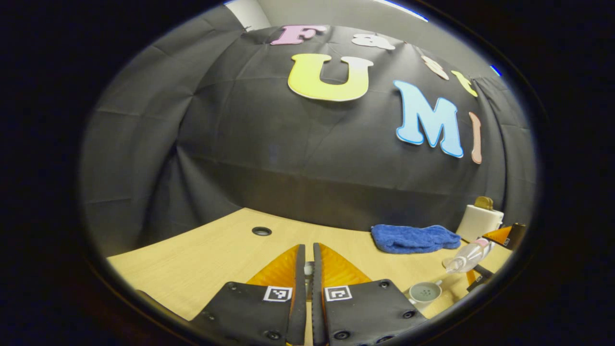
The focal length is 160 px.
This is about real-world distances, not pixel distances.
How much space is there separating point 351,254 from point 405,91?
0.693 meters

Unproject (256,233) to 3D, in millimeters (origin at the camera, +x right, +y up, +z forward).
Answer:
(-138, -175, 378)

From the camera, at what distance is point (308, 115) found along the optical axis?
0.512 m

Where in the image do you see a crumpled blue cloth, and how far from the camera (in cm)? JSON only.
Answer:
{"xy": [414, 239], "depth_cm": 36.2}

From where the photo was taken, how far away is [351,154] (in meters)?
0.494

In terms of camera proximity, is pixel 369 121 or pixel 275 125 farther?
pixel 275 125

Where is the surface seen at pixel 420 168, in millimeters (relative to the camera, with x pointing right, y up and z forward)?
(408, 35, 444)

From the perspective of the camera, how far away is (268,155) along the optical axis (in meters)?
0.533

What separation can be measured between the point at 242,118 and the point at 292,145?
0.246 metres

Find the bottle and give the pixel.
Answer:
[468,256]

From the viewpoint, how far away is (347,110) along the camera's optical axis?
49.1cm

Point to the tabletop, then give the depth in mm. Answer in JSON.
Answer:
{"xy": [216, 259], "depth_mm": 217}

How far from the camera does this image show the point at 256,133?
528 mm

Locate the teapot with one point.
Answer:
(425,291)

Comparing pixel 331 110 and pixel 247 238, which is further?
pixel 331 110

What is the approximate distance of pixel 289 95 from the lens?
51.0 cm

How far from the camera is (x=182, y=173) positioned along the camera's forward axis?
1.691 ft

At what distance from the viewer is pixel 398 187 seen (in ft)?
1.526

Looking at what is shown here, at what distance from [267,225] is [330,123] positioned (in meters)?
0.439

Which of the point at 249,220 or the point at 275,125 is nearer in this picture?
the point at 249,220

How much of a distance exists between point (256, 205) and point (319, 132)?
39.1cm
